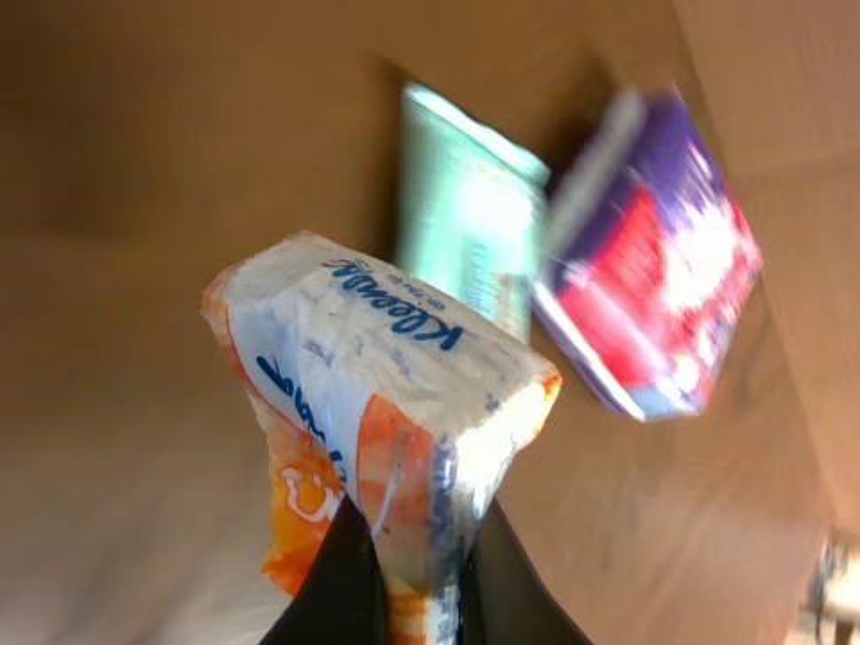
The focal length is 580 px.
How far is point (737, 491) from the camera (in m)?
0.448
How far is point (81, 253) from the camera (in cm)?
18.6
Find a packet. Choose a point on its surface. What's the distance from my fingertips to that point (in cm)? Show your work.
Where the fingertips would meet: at (405, 533), depth ≈ 9.5 cm
Packet: at (653, 260), depth ≈ 26.9 cm
Ahead = object depth - fingertip depth = 26.9 - 9.5 = 17.4 cm
Right of the fingertips ≈ 11.4 cm
Down from the fingertips ≈ -6.2 cm
Straight-line distance = √(ahead² + right² + down²) = √(17.4² + 11.4² + (-6.2)²) = 21.7 cm
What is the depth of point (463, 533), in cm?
7.4
